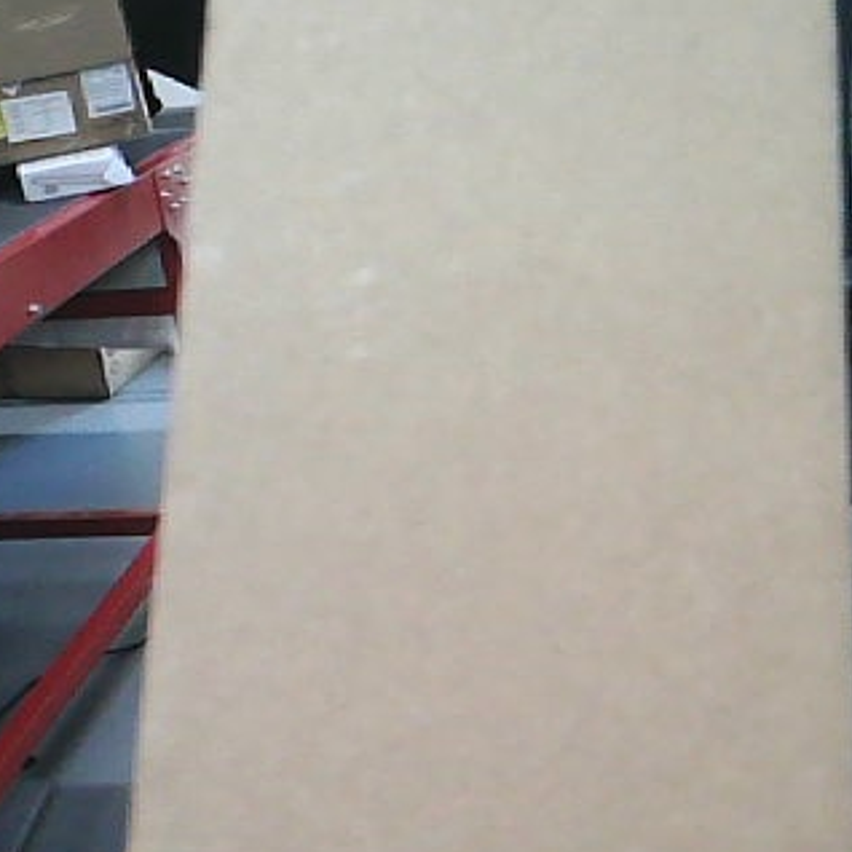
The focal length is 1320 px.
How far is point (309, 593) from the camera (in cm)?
8.4
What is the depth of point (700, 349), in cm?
8.7
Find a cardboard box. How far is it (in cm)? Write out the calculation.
Position in the image: (502, 577)
Endpoints: (162, 546), (850, 546)
Apparent size = 850 - 162 = 688 px
Physical size: about 4.4 cm
Distance from the camera = focal length * physical size / apparent size = 1320 * 4.4 / 688 = 8.4 cm
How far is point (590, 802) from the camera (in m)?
0.081
